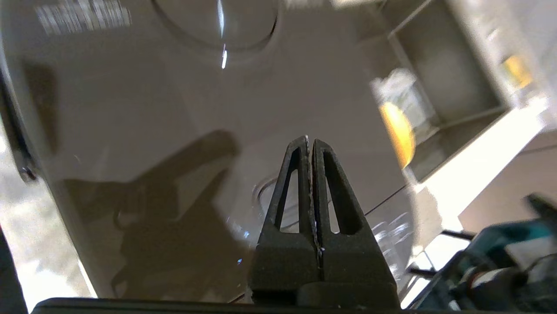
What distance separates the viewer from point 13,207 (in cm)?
26.9

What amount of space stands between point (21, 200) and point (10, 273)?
6.7 cm

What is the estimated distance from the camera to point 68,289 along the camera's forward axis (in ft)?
0.889

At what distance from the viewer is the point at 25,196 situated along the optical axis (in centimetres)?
27.3

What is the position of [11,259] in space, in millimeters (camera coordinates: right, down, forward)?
(-251, 90, 260)

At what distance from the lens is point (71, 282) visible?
0.271 meters

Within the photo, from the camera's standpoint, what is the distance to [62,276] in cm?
27.1

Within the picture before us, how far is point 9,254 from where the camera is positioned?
261mm

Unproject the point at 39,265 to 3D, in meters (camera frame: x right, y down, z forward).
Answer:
(-0.228, 0.098, 0.265)

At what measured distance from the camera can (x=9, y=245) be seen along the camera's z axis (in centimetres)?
26.0

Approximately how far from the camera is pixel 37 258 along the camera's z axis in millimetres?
265

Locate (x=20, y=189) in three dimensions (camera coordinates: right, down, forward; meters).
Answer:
(-0.254, 0.026, 0.273)

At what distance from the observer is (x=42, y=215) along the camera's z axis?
27.5cm
